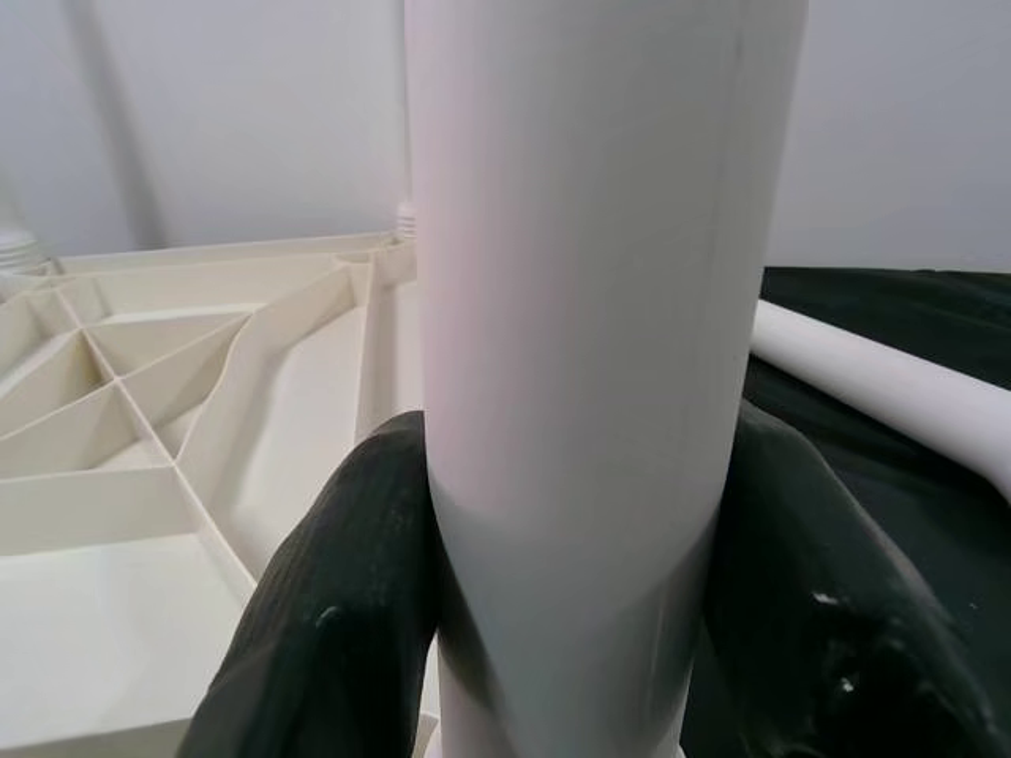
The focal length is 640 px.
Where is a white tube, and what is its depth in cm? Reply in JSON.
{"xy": [597, 146], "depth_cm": 5.2}
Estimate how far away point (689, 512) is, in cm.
6.4
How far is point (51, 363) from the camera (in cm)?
34.4
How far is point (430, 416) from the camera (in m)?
0.066
